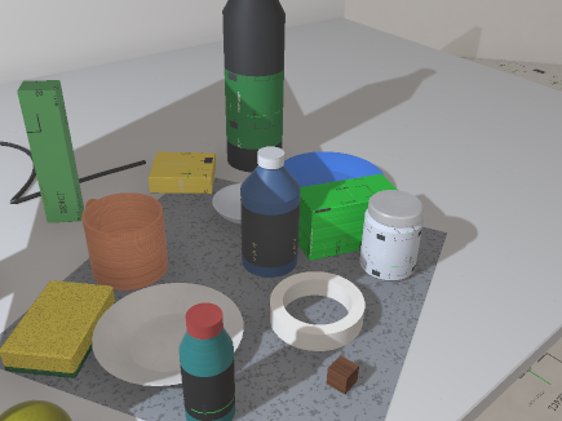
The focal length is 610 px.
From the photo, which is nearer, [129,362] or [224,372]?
[224,372]

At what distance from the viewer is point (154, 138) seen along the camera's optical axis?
1043mm

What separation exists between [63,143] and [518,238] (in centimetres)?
60.6

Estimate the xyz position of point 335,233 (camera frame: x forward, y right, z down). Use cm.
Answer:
(75.1, 6.8, 2.8)

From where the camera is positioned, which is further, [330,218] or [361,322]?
[330,218]

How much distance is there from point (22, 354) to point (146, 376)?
11.7 cm

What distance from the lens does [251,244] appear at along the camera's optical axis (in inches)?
28.15

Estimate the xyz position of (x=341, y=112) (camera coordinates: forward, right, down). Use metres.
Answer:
(1.160, 0.117, -0.187)

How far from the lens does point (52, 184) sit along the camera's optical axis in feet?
2.60

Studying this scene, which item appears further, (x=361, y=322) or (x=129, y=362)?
(x=361, y=322)

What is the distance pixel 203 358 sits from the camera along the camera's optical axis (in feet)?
1.64

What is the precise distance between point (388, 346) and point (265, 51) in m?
0.45

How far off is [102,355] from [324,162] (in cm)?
48.9

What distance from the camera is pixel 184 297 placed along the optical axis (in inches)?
26.74

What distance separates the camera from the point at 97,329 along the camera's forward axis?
62.5 cm

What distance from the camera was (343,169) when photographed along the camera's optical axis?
0.95 metres

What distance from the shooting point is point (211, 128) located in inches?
42.67
